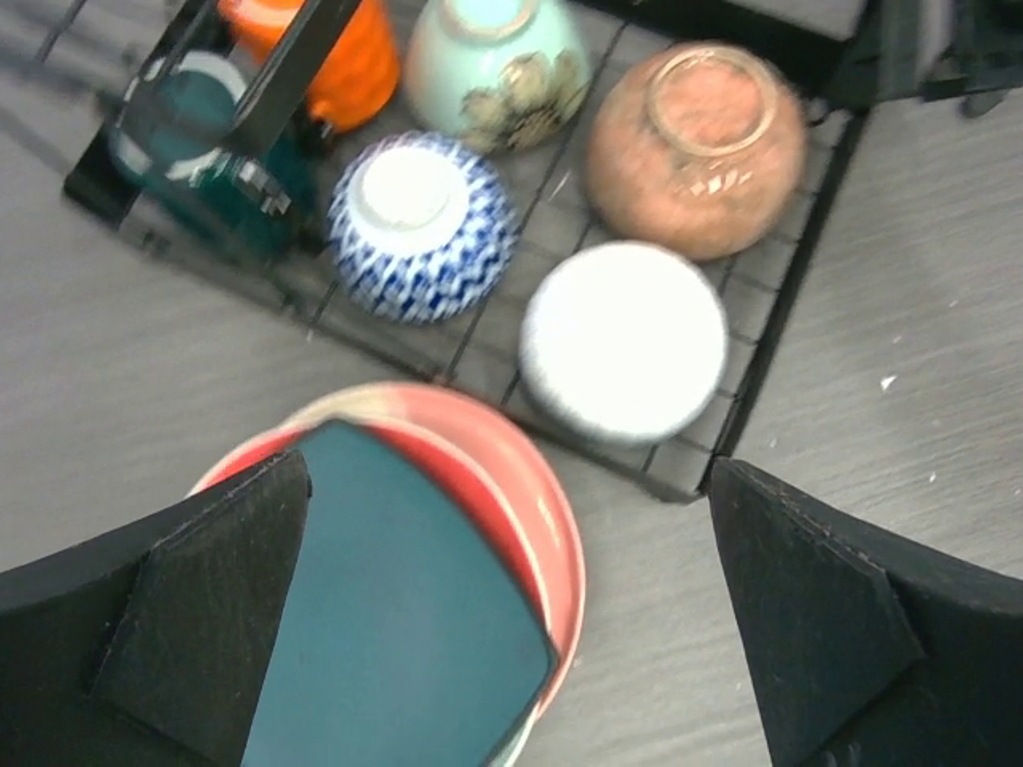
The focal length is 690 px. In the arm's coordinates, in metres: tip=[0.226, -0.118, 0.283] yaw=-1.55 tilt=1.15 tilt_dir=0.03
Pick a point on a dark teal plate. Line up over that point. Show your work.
Dark teal plate: at (413, 662)
Spot straight below the gripper: (520, 530)
Gap right in the picture ≈ -0.052 m
Gap up in the picture ≈ -0.061 m
Picture right, in the arm's axes = (cos(yaw), sin(yaw)) = (cos(-1.55), sin(-1.55)) = (0.021, -1.000)
Picture up, in the arm's axes = (-sin(yaw), cos(yaw)) = (1.000, 0.021)
Move = gap right × picture right + gap up × picture up = -0.052 × (0.021, -1.000) + (-0.061) × (1.000, 0.021) = (-0.062, 0.051) m
Target = tip + move = (0.226, -0.118) + (-0.062, 0.051) = (0.164, -0.067) m
Length of the move = √((-0.062)² + 0.051²) = 0.080 m
Lined up before moving (within 0.02 m)? 0.080 ≥ 0.02, so no
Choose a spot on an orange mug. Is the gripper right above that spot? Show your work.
Orange mug: at (357, 79)
Spot straight below the gripper: (520, 530)
Gap right in the picture ≈ -0.100 m
Gap up in the picture ≈ 0.277 m
Picture right, in the arm's axes = (cos(yaw), sin(yaw)) = (cos(-1.55), sin(-1.55)) = (0.021, -1.000)
Picture up, in the arm's axes = (-sin(yaw), cos(yaw)) = (1.000, 0.021)
Move = gap right × picture right + gap up × picture up = -0.100 × (0.021, -1.000) + 0.277 × (1.000, 0.021) = (0.275, 0.106) m
Target = tip + move = (0.226, -0.118) + (0.275, 0.106) = (0.501, -0.012) m
Length of the move = √(0.275² + 0.106²) = 0.295 m
Lined up (within 0.02 m)? 0.295 ≥ 0.02, so no
